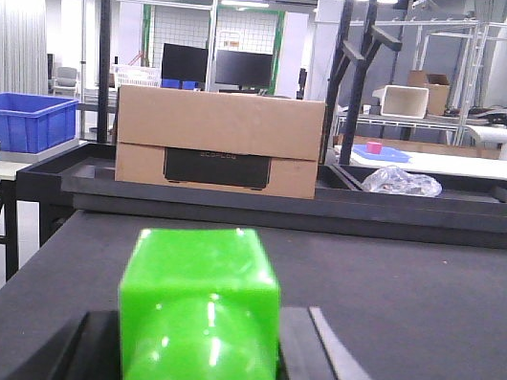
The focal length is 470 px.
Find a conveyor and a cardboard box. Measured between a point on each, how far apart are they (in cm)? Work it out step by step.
Conveyor: at (430, 284), depth ≈ 84.6 cm
Cardboard box: at (221, 131), depth ≈ 102.0 cm
Difference in the image plane ≈ 47.0 cm
Depth difference = 102.0 - 84.6 = 17.4 cm
Distance = √(difference in the image plane² + depth difference²) = √(47.0² + 17.4²) = 50.1 cm
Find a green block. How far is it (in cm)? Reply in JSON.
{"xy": [199, 284], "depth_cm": 9.0}
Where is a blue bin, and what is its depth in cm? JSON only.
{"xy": [10, 125], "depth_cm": 153.8}
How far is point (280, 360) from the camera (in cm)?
8.9
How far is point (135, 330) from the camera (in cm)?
8.9
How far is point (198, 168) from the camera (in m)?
1.042
